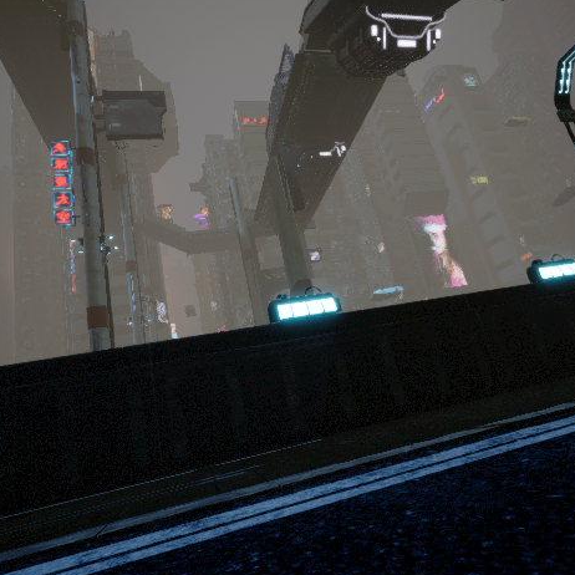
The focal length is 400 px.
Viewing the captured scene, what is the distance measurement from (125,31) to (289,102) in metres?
69.8

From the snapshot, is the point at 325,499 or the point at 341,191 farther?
the point at 341,191

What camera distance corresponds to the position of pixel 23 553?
2547mm

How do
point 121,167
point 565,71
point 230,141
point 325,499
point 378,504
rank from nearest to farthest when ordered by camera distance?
point 378,504
point 325,499
point 565,71
point 121,167
point 230,141

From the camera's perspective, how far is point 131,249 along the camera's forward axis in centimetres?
3641

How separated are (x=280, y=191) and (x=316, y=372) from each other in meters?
18.2

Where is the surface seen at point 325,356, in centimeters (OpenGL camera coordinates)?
(65, -117, -673)

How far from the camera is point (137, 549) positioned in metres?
2.11

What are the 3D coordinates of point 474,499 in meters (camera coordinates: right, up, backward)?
(0.81, -0.92, -1.69)

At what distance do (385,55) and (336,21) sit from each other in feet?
9.81

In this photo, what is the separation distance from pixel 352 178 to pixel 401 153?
996 centimetres

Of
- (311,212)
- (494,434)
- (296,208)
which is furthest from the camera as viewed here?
(311,212)

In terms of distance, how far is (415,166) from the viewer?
74270 mm

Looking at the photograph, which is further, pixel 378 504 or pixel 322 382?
pixel 322 382

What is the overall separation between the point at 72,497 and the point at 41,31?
34.3 metres

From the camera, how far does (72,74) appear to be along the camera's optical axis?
23.2 m

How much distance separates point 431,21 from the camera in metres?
16.7

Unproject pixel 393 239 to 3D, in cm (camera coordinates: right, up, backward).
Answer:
(2021, 908, -7507)

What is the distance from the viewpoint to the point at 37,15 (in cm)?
2752

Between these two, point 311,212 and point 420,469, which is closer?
point 420,469

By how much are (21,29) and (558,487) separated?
37.8m

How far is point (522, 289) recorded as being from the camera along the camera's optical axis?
824 centimetres

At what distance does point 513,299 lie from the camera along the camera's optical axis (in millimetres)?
8109
